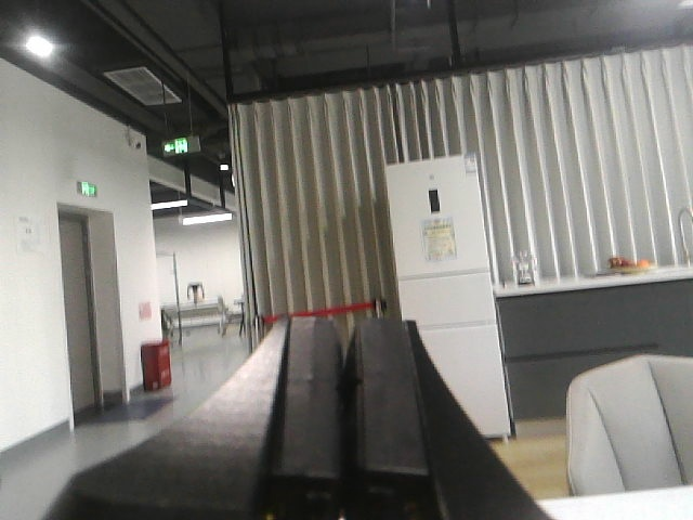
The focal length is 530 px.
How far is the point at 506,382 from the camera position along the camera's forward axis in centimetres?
343.5

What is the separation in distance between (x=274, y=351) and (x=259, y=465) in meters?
0.029

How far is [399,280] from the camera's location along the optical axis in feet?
11.198

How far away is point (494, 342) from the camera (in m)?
3.345

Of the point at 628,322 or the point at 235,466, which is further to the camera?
the point at 628,322

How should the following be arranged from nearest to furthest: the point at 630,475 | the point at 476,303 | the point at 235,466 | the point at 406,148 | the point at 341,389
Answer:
1. the point at 235,466
2. the point at 341,389
3. the point at 630,475
4. the point at 476,303
5. the point at 406,148

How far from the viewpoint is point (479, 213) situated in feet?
11.011

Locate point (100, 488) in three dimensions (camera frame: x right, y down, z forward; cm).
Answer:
(-3.0, 3.0, 6.5)

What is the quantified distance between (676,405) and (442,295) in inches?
90.03

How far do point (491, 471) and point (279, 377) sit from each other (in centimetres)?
3.6

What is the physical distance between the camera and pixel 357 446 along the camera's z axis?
7.6cm

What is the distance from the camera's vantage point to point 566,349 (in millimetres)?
3428

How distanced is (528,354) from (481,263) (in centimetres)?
68.3

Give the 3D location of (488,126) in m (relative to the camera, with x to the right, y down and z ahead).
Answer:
(1.088, -0.845, 4.098)

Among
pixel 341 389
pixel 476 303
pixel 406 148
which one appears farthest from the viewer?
pixel 406 148

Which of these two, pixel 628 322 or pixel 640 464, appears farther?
pixel 628 322

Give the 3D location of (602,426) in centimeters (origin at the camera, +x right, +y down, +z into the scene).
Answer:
(51.3, 38.2, 107.7)

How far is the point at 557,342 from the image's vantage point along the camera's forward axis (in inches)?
135.15

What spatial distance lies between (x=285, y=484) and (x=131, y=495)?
0.019 m

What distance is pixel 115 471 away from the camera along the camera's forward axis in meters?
0.067

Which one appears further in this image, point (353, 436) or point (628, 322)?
point (628, 322)

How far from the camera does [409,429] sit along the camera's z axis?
0.261ft
